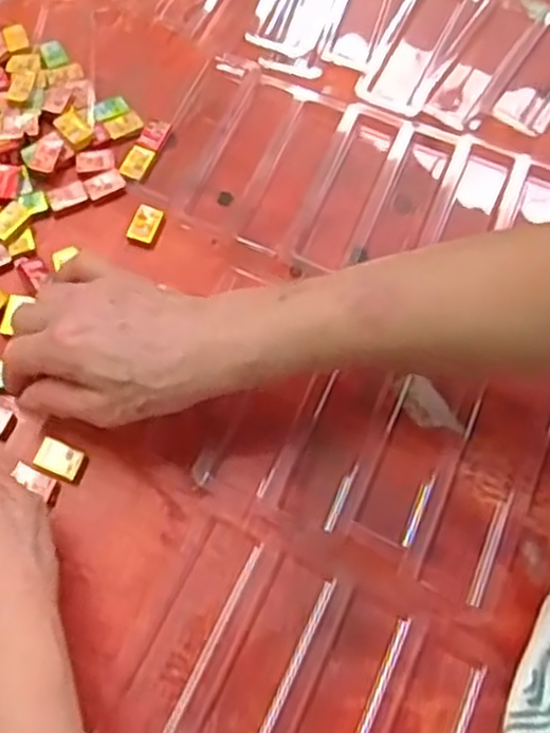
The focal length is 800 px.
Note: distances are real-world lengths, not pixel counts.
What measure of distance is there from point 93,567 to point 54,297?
144 millimetres

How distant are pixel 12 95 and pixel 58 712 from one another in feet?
1.271

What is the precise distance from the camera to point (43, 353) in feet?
1.306

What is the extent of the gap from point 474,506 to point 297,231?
187mm

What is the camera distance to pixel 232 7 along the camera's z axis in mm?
578

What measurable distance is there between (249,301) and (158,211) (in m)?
0.126

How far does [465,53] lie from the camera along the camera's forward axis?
621mm

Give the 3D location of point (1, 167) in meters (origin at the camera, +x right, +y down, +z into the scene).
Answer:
(-0.179, -0.130, 0.493)

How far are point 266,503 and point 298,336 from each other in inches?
3.98

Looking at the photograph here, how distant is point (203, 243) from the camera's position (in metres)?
0.505

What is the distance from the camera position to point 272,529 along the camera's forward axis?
447 mm

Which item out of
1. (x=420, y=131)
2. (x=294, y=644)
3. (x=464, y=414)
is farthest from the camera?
(x=420, y=131)

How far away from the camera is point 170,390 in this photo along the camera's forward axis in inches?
15.82

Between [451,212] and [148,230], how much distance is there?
0.664 ft

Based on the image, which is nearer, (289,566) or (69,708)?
(69,708)

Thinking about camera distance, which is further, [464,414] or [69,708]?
[464,414]

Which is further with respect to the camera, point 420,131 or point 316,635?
point 420,131

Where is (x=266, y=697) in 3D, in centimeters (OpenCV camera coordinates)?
(-0.8, 15.6, 42.5)

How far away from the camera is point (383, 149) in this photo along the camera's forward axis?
0.550 m

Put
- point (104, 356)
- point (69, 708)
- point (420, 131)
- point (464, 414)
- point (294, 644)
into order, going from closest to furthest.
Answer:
point (69, 708)
point (104, 356)
point (294, 644)
point (464, 414)
point (420, 131)

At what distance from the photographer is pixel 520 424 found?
49.6 centimetres

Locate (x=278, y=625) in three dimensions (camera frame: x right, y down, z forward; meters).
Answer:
(-0.002, 0.126, 0.436)

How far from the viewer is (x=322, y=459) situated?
46.8 cm
